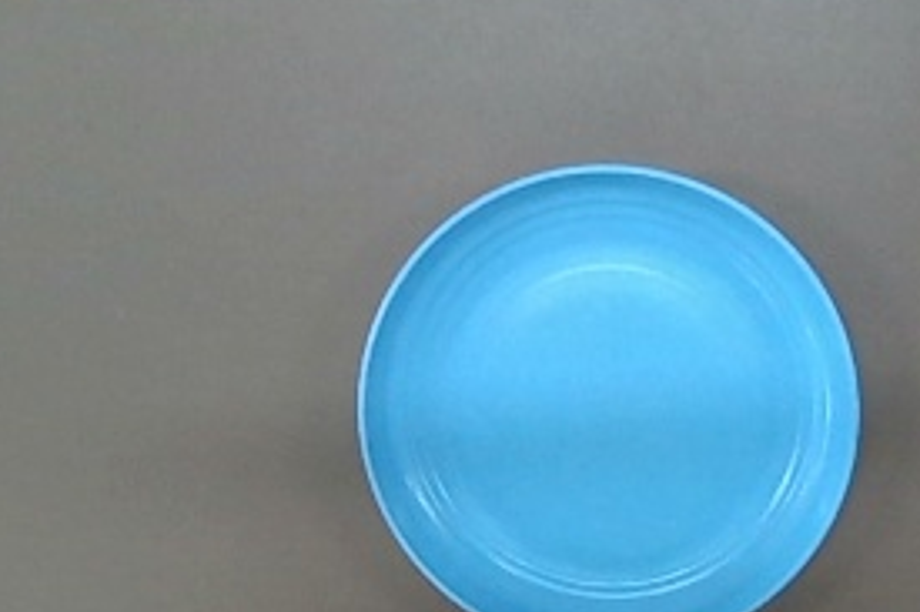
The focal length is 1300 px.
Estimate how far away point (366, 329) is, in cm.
52.7
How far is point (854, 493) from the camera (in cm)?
53.7
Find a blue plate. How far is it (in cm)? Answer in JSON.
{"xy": [610, 389], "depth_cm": 52.4}
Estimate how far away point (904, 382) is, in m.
0.527
